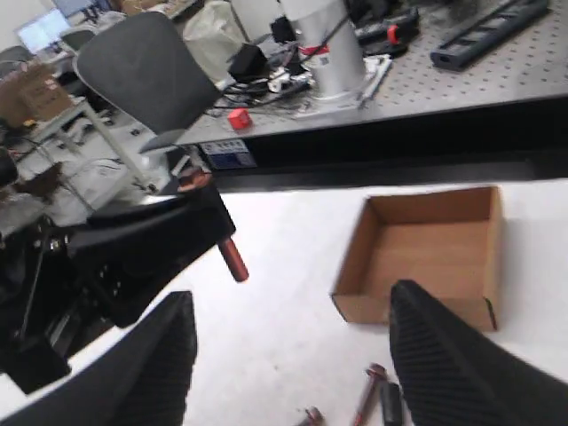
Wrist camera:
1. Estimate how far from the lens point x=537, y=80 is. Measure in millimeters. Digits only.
569
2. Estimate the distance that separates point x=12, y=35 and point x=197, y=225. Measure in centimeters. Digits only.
351.3
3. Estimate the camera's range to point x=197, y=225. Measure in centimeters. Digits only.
24.3
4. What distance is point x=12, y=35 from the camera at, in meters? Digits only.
3.020
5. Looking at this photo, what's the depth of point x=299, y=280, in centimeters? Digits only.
55.0
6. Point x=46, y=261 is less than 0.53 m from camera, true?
yes
